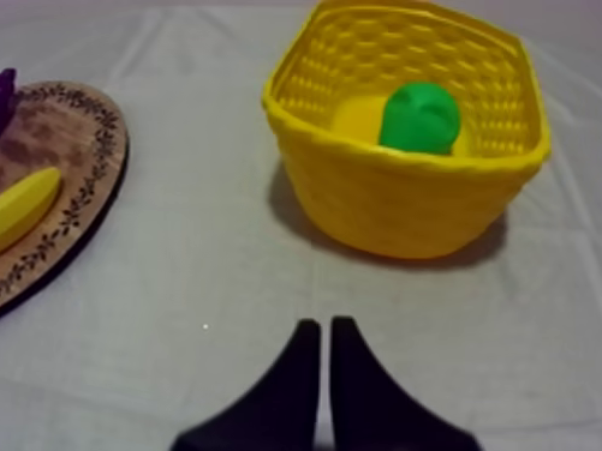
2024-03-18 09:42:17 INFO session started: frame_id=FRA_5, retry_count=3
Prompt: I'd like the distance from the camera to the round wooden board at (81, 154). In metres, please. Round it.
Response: about 0.38 m

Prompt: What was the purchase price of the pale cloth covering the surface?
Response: The price of the cloth cannot be determined from the photo.

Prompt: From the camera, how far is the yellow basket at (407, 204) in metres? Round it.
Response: about 0.26 m

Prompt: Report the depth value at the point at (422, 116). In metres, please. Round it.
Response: about 0.30 m

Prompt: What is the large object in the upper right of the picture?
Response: It is a yellow woven-look basket.

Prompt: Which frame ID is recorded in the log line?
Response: The frame ID recorded in the log line is FRA_5.

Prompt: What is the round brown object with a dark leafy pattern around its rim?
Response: It is a round decorated board or plate that looks wooden.

